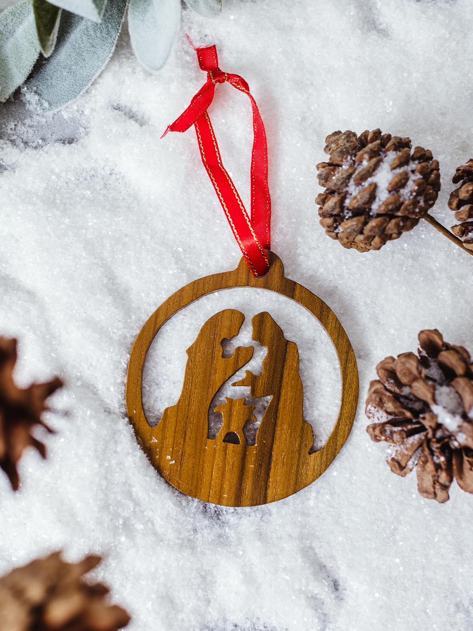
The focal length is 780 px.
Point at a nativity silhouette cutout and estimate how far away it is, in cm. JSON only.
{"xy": [231, 445], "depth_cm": 27.5}
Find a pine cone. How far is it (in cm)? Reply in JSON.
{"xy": [375, 187], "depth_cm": 24.5}
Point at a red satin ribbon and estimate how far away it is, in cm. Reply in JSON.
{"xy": [218, 174], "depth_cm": 27.9}
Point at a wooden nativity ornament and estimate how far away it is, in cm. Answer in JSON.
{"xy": [211, 368], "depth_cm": 27.8}
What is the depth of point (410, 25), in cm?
28.8
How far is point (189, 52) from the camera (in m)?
0.291
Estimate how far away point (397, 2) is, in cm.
28.9
